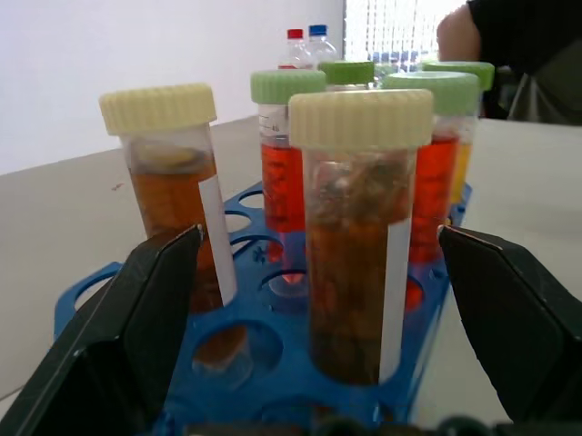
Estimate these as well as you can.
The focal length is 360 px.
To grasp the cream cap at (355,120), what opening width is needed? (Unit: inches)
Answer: Something like 0.5 inches.
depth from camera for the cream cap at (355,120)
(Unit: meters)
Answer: It's roughly 0.081 meters from the lens.
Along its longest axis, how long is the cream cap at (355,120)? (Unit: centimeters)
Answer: Looks like 3.4 centimeters.
